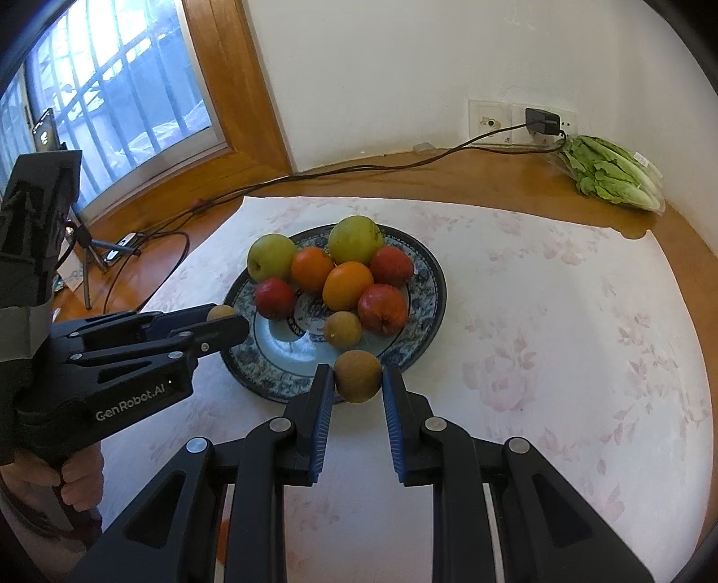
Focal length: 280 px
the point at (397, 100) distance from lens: 37.2 centimetres
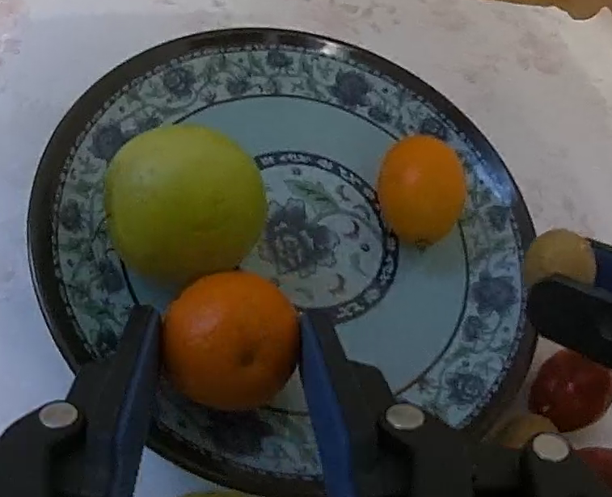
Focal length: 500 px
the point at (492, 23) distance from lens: 29.1 centimetres
